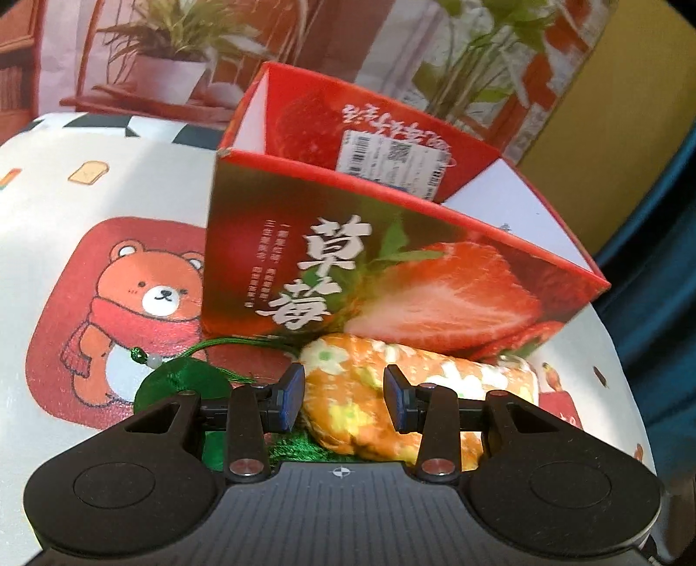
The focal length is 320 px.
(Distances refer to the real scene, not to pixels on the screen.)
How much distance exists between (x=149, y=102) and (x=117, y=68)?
10.4cm

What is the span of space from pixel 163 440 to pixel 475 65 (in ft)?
2.112

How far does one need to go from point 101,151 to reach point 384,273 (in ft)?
1.158

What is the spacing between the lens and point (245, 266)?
0.508 feet

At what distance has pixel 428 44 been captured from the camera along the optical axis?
0.417 metres

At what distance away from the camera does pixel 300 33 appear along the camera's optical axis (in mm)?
396

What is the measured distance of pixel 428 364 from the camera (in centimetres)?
18.3

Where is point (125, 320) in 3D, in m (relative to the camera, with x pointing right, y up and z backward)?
(-0.141, -0.018, -0.178)

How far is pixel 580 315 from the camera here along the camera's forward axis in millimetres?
432

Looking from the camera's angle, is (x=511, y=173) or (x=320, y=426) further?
(x=511, y=173)

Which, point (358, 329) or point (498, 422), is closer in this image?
point (498, 422)

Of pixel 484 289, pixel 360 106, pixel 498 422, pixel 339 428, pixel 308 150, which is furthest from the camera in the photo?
pixel 308 150

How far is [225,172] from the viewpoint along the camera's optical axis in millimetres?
115

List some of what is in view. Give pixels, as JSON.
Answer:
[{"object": "green tasselled pouch", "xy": [183, 388]}]

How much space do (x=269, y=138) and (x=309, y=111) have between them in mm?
51

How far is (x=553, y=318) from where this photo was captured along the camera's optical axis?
23.4 cm

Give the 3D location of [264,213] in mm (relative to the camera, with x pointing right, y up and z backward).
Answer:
(-33, 34, -132)

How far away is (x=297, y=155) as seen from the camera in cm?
32.9
